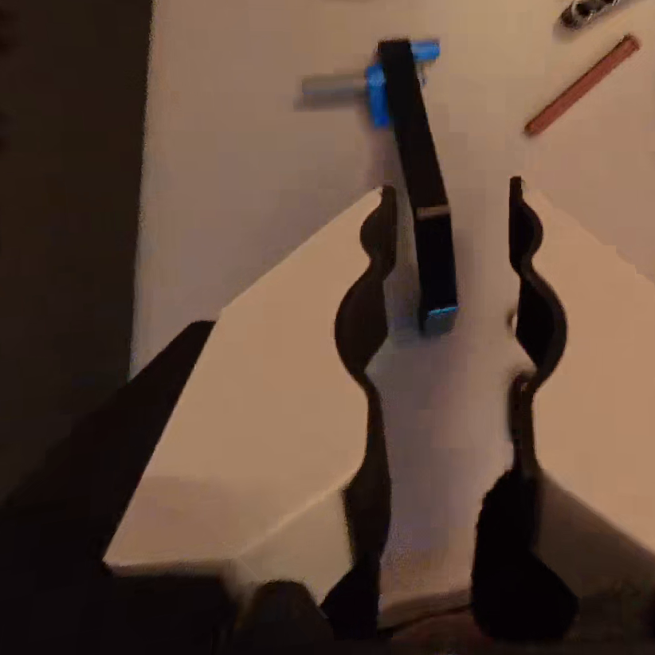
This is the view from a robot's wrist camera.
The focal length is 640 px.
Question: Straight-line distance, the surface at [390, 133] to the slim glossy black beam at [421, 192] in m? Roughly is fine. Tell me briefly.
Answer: I get 0.03 meters.

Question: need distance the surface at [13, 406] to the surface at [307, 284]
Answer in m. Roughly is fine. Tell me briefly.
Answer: That's roughly 0.09 meters.

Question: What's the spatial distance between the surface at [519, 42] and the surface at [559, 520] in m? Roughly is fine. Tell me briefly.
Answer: approx 0.14 meters

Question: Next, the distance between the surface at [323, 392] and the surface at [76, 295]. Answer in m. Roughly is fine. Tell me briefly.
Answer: Around 0.09 meters, point to point.

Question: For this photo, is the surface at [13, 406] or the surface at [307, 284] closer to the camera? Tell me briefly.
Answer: Closer: the surface at [307, 284]

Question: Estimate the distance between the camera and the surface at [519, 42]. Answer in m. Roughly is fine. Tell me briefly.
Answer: 0.16 meters from the camera.

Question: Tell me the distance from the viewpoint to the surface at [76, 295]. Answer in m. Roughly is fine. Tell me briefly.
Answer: Its depth is about 0.16 meters.

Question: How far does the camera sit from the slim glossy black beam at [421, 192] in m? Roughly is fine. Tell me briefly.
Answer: It's 0.15 meters away.

